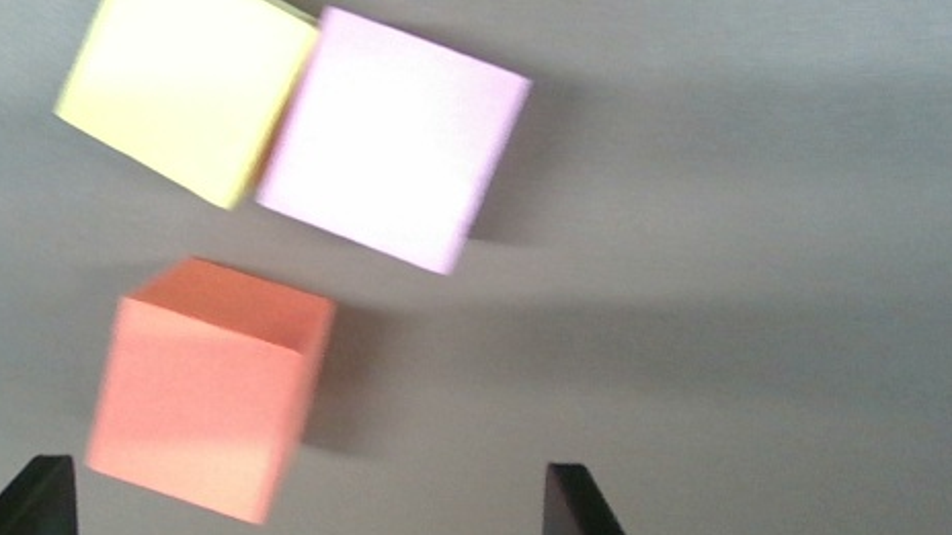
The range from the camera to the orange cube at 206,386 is 25.1 cm.
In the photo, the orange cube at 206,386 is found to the left of the gripper.
